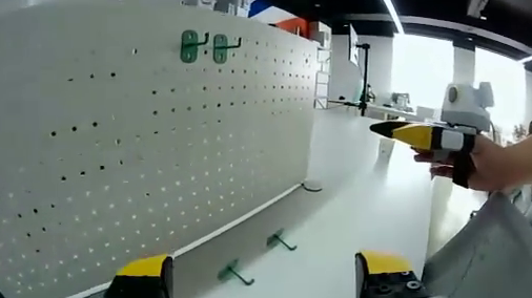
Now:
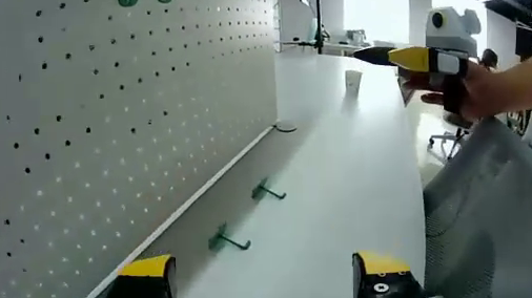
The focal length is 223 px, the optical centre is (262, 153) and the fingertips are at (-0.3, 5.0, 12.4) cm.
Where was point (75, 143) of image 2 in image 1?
[107, 169]
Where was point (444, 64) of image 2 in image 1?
[447, 141]
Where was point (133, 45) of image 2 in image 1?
[188, 96]
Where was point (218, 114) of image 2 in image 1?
[250, 166]
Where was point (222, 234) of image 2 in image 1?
[232, 268]
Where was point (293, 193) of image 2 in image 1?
[304, 247]
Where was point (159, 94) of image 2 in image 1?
[202, 141]
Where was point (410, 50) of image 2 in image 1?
[415, 128]
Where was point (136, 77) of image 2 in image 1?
[185, 123]
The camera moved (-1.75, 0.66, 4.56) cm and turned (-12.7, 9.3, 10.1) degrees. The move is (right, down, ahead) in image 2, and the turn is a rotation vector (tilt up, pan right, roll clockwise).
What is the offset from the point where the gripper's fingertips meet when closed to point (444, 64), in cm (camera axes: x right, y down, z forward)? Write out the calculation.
Match in image 1: (447, 141)
Lens distortion: too large to triangulate
Depth ≈ 14.9 cm
Right of the camera ≈ 17.7 cm
Down from the camera ≈ -8.7 cm
Offset = (right, down, depth) - fingertips = (17.7, -8.7, 14.9) - (-0.3, 5.0, 12.4) = (18.0, -13.7, 2.5) cm
Would the fingertips close on that exact spot? no
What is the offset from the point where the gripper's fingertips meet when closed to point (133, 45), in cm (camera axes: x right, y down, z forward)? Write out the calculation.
Match in image 1: (188, 96)
Lens distortion: too large to triangulate
Depth ≈ 18.9 cm
Right of the camera ≈ -13.9 cm
Down from the camera ≈ -11.6 cm
Offset = (right, down, depth) - fingertips = (-13.9, -11.6, 18.9) - (-0.3, 5.0, 12.4) = (-13.6, -16.6, 6.5) cm
Would the fingertips close on that exact spot? no
